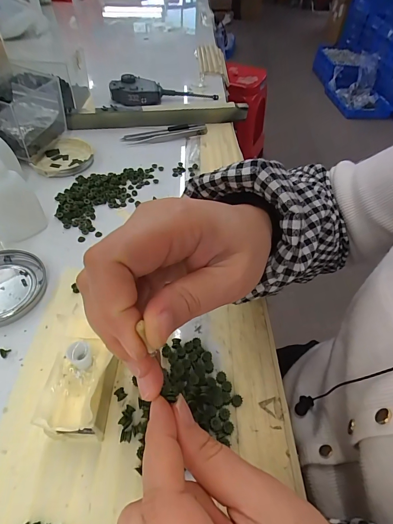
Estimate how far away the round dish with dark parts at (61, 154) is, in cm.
40.6
